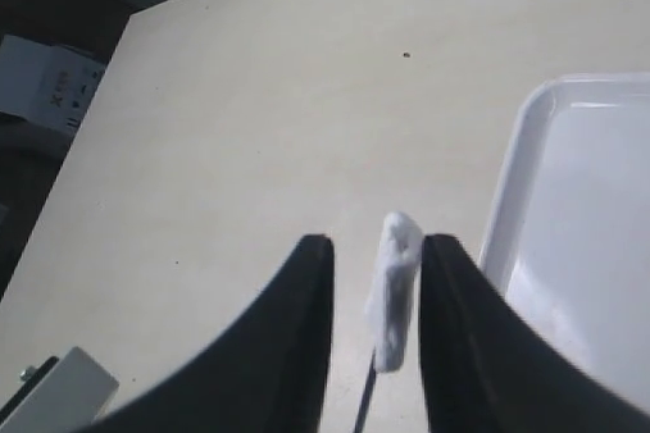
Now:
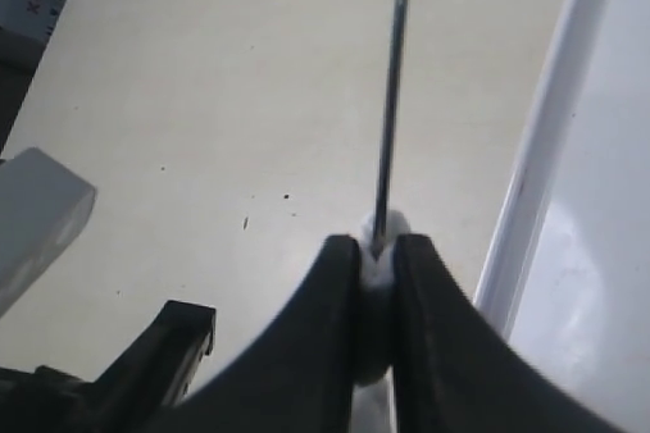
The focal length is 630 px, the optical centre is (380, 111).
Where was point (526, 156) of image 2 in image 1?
[485, 257]
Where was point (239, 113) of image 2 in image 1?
[245, 212]
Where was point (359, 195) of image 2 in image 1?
[349, 289]
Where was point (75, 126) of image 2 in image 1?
[96, 221]
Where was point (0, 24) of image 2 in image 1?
[25, 117]
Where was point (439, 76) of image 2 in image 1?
[416, 183]
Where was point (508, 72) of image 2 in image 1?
[472, 182]
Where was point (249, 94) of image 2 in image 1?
[255, 194]
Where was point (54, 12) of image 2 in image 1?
[76, 104]
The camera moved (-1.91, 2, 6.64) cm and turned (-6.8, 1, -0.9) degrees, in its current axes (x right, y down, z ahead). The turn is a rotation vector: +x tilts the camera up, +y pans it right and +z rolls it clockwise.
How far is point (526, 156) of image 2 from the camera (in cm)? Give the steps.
Same point in image 1: (485, 257)
Lens distortion: small
Corrected for the turn = (485, 257) rotated by (6.8, -1, 0.9) degrees = (470, 181)
Parallax in x = 470 - 526 = -56 px
Pixels from centre = 470 - 380 = 90 px
Depth = (focal length · move right - pixels from centre · move ahead) / parallax = (630 · (-1.91) - 90 · 6.64) / (-56) = (-1203.3 - 597.6) / (-56) = -1800.9 / (-56) = 32.2 cm
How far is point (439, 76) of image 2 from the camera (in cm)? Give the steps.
Same point in image 1: (416, 183)
Lens distortion: small
Corrected for the turn = (416, 183) rotated by (6.8, -1, 0.9) degrees = (404, 108)
Parallax in x = 404 - 439 = -35 px
Pixels from centre = 404 - 380 = 24 px
Depth = (focal length · move right - pixels from centre · move ahead) / parallax = (630 · (-1.91) - 24 · 6.64) / (-35) = (-1203.3 - 159.36) / (-35) = -1362.66 / (-35) = 38.9 cm
